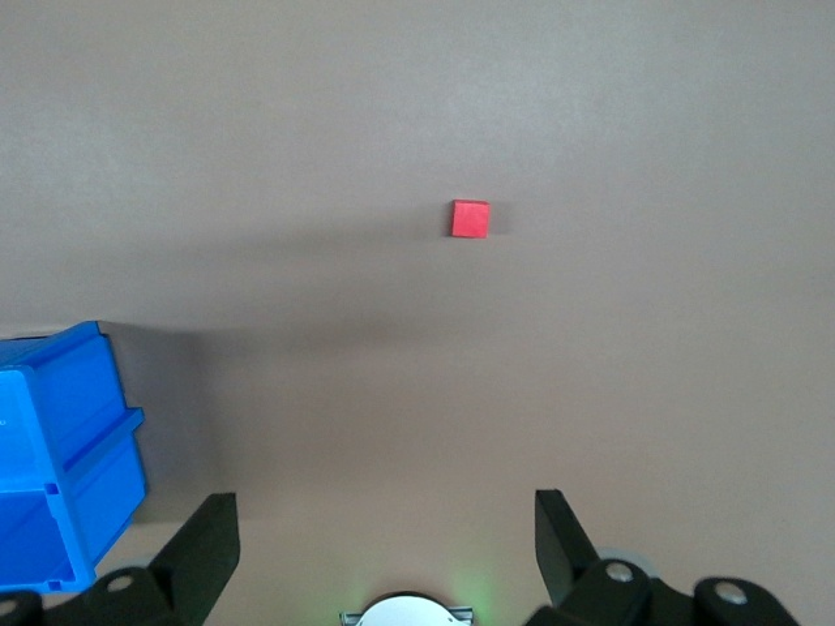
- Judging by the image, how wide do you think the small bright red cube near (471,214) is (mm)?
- 36 millimeters
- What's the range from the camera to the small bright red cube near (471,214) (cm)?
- 51.6 centimeters
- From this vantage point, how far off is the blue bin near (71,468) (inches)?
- 19.5 inches
